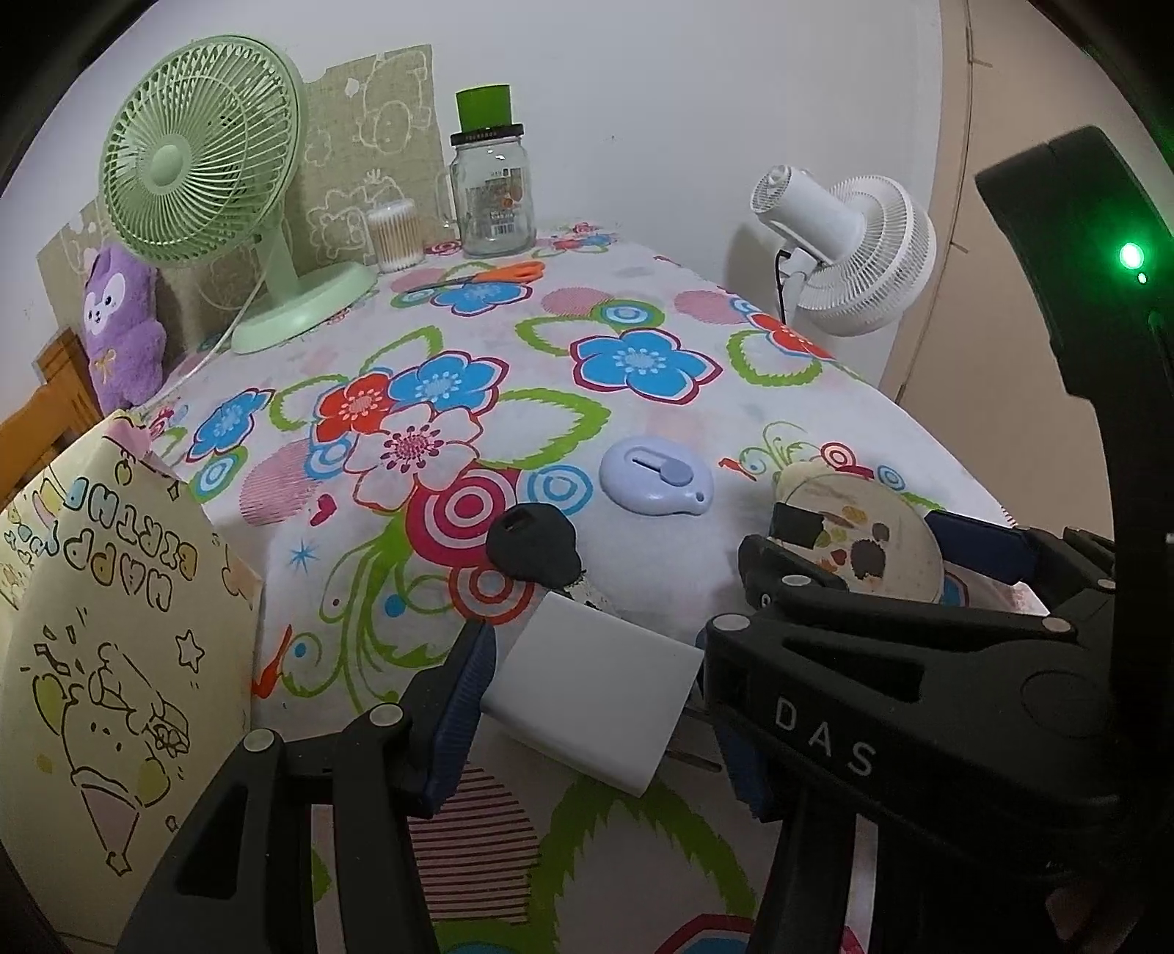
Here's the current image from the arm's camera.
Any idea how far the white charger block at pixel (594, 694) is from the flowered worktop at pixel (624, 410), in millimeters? Roughly 144 millimeters in a straight line.
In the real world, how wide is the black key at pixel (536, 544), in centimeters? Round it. Approximately 3 centimeters.
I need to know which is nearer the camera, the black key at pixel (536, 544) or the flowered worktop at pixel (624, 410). It's the black key.
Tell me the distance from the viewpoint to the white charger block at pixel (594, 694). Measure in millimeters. 100 millimeters, roughly.
